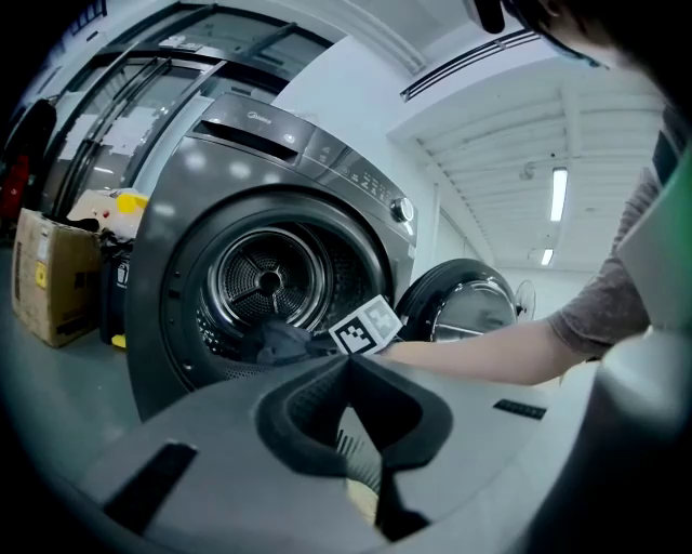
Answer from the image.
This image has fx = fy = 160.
deeper object, the point at column 450, row 171 vs the point at column 275, row 182: The point at column 450, row 171
deeper object, the point at column 347, row 318 vs the point at column 431, row 311: The point at column 431, row 311
deeper object, the point at column 436, row 236 vs the point at column 247, row 286: The point at column 436, row 236
the point at column 457, row 300 range from camera: 365 millimetres
est. distance the point at column 347, row 318 to the point at column 275, row 182: 241 millimetres
